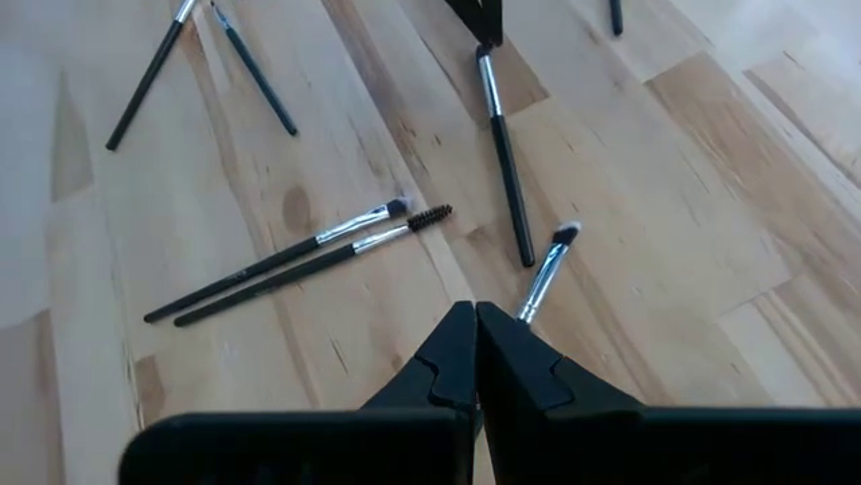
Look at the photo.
Operator: If this photo were flipped top-to-bottom, on which side would the dark pencil-like stick located at (237, 42) appear, left or right?
Robot: Left
Operator: Once the photo is flipped left to right, which side of the frame holds the dark pencil-like stick located at (237, 42), left or right?
Robot: Right
Operator: Compared with the dark pencil-like stick located at (237, 42), does the brush located at (432, 216) have more room between it and the photo's bottom edge?
Robot: No
